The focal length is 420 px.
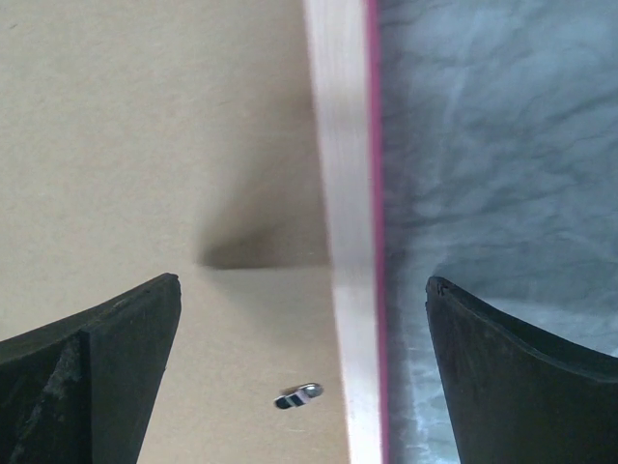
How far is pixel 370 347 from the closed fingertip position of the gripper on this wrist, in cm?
4.5

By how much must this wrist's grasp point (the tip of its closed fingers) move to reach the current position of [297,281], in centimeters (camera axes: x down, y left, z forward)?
(0.2, 0.2, 1.9)

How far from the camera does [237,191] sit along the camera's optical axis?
0.513 ft

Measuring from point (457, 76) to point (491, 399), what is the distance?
0.085m

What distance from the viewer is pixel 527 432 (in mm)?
75

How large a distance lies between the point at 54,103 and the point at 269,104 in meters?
0.088

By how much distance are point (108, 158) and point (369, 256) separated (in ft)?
0.355

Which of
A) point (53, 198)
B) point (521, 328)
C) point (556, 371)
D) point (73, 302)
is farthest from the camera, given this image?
point (73, 302)

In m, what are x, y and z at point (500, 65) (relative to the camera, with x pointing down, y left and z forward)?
(-0.045, -0.052, 0.112)

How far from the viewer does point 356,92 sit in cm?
12.7

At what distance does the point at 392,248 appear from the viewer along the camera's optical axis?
0.492 feet

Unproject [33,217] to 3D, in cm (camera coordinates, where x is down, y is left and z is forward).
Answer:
(-0.7, 12.5, 19.1)

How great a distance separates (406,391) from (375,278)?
6.1cm

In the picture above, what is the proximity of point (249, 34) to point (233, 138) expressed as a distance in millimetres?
35

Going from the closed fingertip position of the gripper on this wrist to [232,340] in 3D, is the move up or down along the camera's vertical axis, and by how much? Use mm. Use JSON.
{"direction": "down", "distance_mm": 31}

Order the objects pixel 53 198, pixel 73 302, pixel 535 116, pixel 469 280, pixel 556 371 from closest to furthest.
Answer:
pixel 556 371
pixel 535 116
pixel 469 280
pixel 53 198
pixel 73 302

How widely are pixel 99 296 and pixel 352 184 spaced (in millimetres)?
138

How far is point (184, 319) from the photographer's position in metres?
0.193

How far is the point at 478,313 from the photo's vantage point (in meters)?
0.103

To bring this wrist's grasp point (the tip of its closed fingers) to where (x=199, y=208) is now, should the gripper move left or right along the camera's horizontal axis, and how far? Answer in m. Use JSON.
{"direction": "left", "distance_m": 0.040}

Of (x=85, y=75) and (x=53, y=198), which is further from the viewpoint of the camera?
(x=53, y=198)

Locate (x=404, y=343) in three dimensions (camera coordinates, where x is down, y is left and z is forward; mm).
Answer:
(45, -39, 170)

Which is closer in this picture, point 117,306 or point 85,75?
point 117,306

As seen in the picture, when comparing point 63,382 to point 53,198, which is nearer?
point 63,382

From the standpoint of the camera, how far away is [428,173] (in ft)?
0.436

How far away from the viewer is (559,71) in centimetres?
10.9

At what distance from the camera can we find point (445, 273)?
0.149m
